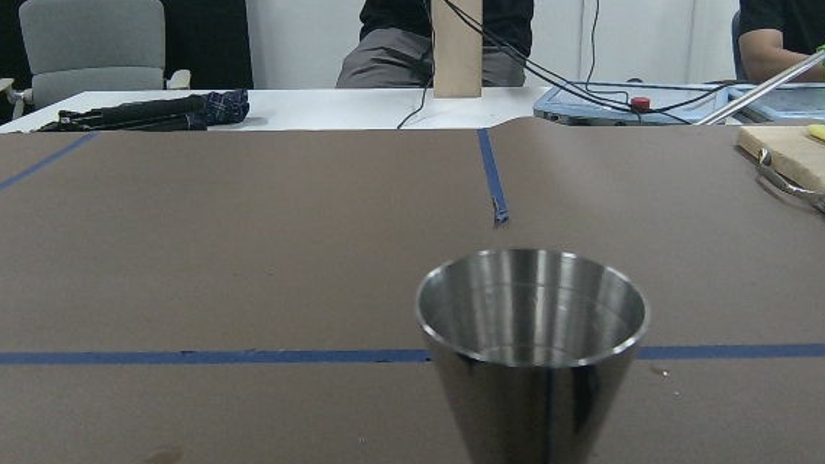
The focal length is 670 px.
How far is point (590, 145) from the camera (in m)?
0.642
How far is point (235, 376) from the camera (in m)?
0.309
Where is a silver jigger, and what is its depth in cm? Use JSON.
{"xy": [534, 331], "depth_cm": 15.9}
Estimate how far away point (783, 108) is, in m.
1.063
